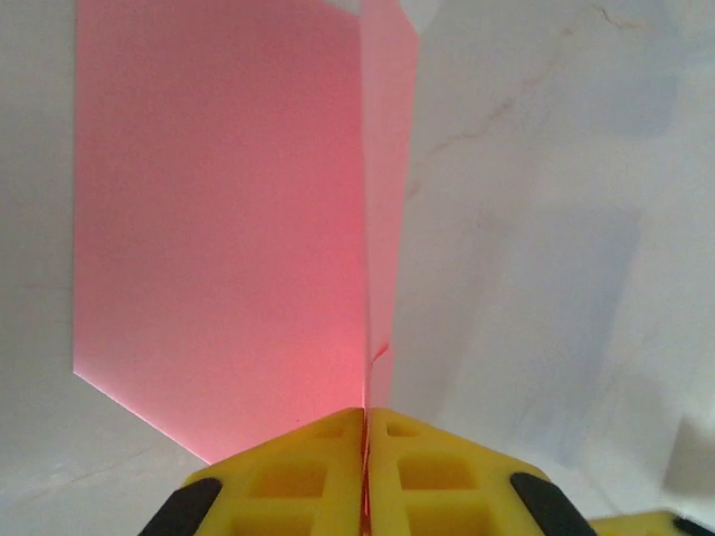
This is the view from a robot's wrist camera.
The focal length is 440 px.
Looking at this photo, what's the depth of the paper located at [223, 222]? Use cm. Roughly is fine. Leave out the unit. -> 12
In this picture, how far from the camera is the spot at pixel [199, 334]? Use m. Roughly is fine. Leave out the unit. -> 0.12
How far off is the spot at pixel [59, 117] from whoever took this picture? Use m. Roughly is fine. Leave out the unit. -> 0.09
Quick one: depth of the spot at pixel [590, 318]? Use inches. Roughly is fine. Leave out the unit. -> 11
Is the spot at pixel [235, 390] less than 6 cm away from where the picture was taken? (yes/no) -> No.
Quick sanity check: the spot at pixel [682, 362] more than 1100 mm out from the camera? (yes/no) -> No.
